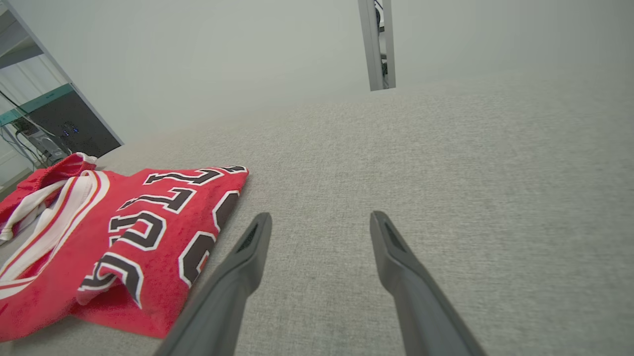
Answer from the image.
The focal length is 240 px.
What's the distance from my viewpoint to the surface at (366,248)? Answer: 15.2 centimeters
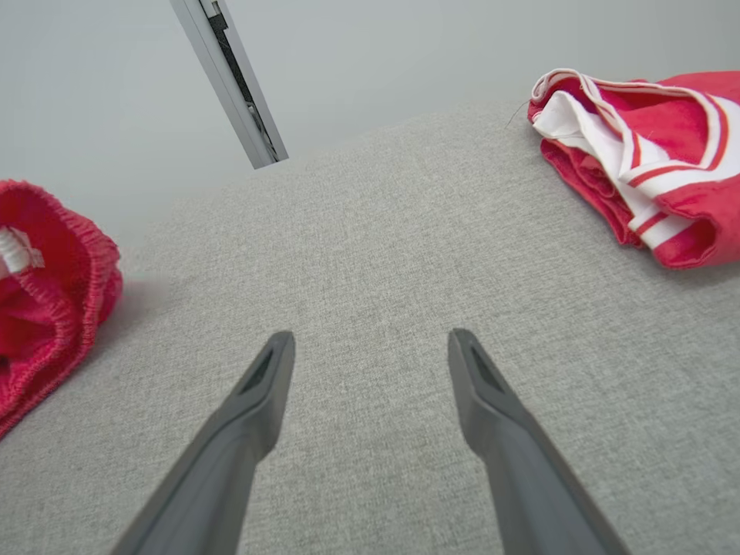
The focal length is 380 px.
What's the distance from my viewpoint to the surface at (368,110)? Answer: 62.5 centimeters
